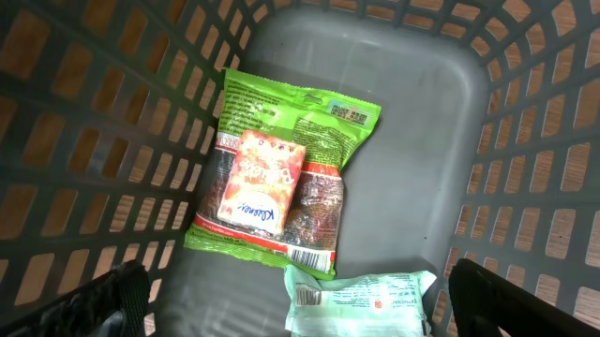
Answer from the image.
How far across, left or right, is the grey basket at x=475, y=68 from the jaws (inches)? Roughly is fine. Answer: Right by 6 inches.
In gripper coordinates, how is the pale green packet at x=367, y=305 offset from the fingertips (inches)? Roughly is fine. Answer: Right by 2 inches, then down by 5 inches, then forward by 4 inches.
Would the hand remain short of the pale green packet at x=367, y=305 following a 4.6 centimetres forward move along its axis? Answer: Yes.
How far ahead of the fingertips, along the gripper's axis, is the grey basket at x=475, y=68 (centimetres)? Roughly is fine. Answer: 22 centimetres.
